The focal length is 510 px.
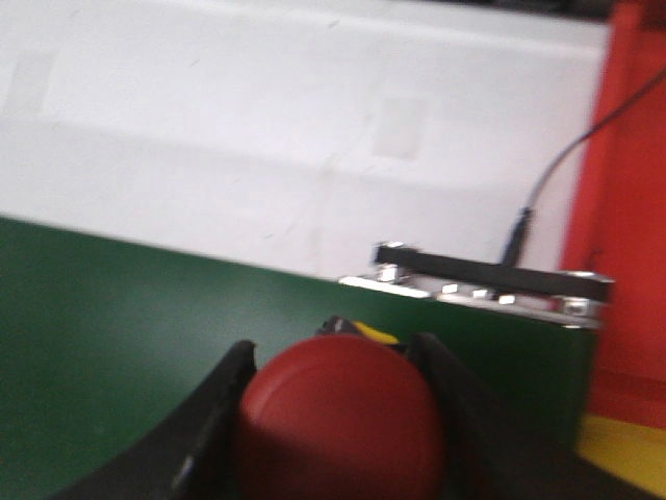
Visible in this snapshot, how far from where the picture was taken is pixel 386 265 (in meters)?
0.277

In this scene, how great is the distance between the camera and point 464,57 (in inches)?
13.39

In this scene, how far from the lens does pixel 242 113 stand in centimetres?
35.3

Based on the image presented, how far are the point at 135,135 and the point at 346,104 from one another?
0.485ft

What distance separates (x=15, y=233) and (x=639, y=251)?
0.354 m

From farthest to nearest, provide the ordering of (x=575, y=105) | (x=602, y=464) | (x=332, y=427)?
(x=575, y=105) > (x=602, y=464) > (x=332, y=427)

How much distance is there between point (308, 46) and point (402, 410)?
313 millimetres

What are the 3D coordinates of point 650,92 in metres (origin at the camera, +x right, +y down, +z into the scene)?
(0.198, -0.090, 0.318)

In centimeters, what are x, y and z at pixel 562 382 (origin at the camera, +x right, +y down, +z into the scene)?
(10.7, 6.6, 23.7)

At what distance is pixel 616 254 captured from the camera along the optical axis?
0.303 m

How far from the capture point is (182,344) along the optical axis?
0.264 m

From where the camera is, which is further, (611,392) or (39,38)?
(39,38)

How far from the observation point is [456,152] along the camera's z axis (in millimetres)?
330

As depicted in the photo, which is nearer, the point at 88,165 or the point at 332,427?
the point at 332,427

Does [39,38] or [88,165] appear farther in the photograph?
[39,38]

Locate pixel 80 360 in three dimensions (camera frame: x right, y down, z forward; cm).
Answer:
(-13.0, 6.4, 26.9)

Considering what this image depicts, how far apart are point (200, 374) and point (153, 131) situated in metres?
0.182

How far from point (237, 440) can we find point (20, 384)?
0.241m

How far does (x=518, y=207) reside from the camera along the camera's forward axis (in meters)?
0.317

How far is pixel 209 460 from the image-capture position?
73mm

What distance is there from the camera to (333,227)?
0.329 meters

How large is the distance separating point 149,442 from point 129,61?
354 mm

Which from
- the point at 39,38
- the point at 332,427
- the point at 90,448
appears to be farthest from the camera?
the point at 39,38
